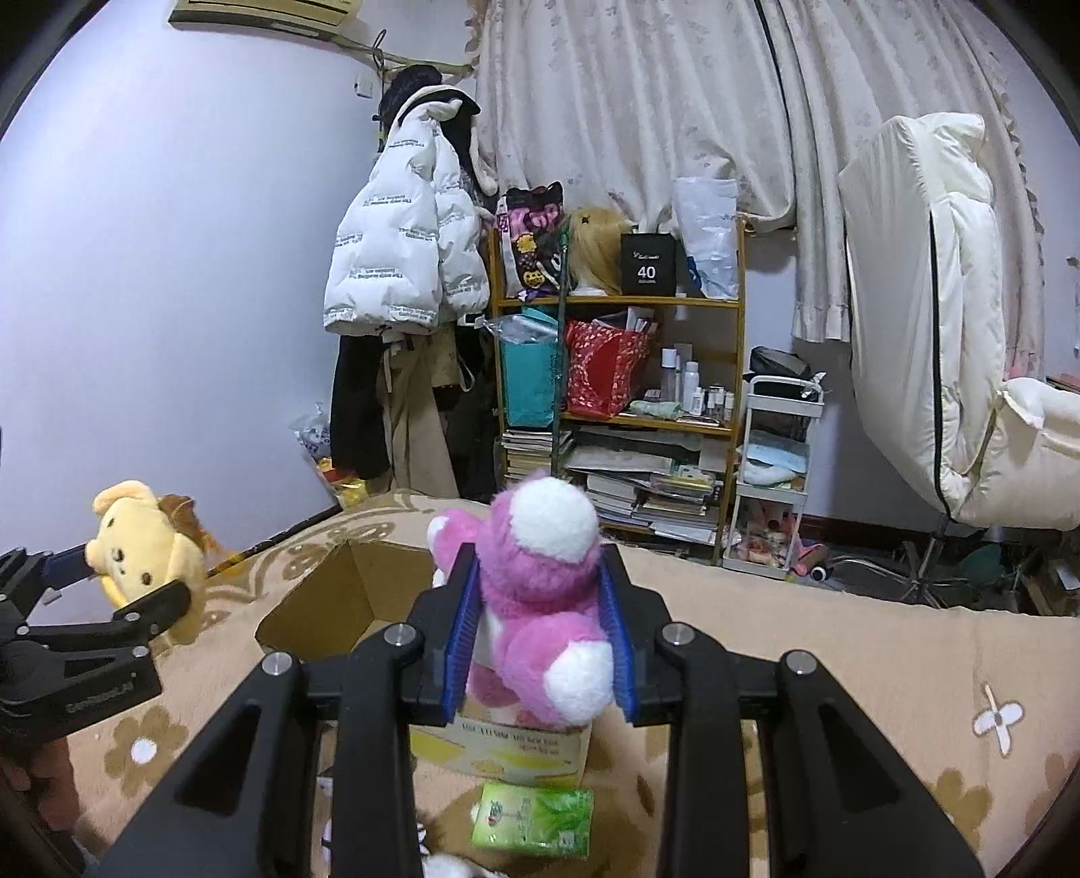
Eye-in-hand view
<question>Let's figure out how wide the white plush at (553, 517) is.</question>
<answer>Approximately 2.1 cm.</answer>
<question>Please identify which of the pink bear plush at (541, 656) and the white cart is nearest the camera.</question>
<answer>The pink bear plush sits closer.</answer>
